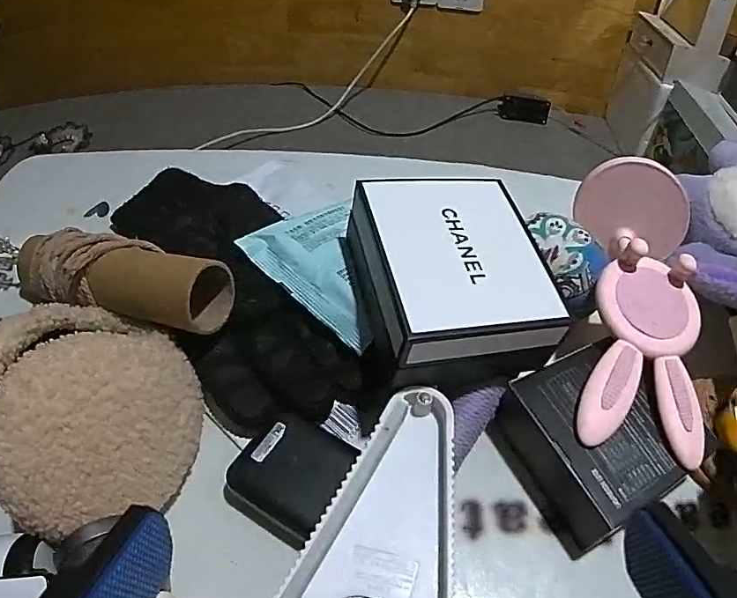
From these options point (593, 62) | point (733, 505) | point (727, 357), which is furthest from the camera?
point (593, 62)

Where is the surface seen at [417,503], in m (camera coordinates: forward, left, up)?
(0.253, -0.024, -0.101)

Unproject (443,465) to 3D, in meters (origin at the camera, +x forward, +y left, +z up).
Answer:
(0.260, -0.038, -0.083)

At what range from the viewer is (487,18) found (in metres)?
0.911

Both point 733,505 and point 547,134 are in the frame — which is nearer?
point 733,505

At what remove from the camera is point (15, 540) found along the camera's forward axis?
0.204 metres

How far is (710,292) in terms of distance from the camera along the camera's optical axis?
30.2 centimetres

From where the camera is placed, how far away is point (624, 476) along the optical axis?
0.252 metres

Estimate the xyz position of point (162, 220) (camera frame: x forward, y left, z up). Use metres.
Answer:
(0.391, 0.157, 0.062)

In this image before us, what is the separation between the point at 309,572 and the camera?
0.225 m

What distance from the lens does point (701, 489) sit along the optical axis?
29.0 centimetres

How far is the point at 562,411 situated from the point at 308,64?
3.071 feet

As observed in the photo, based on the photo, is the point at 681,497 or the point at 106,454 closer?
the point at 106,454

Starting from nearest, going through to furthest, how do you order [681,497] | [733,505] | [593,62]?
[733,505] → [681,497] → [593,62]

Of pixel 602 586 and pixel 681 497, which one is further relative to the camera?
pixel 681 497

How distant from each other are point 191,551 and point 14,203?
411 mm

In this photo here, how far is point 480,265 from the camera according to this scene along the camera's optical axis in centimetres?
28.0

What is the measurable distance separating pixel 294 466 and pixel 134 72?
105.7 centimetres

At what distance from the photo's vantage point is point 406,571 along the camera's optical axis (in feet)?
0.757

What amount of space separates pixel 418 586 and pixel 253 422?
130 millimetres

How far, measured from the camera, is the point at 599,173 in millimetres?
382

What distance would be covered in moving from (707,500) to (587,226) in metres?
0.229

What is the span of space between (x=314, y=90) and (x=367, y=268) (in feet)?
2.721
